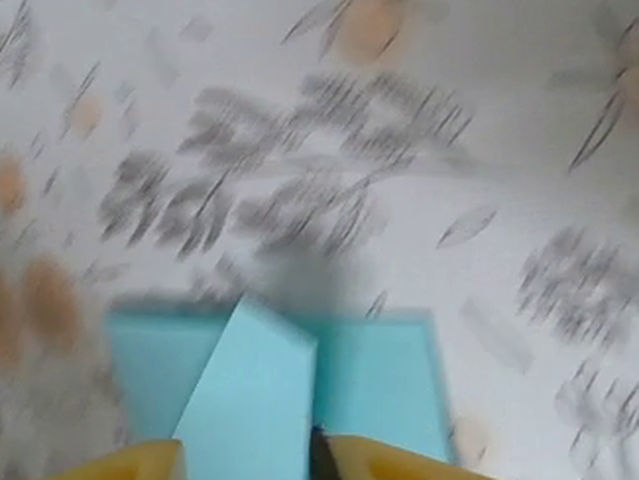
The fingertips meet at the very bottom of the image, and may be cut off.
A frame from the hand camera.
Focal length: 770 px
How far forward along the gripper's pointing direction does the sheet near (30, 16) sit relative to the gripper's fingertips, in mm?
about 135 mm
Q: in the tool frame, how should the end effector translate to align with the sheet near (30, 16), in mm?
left 57 mm, up 24 mm
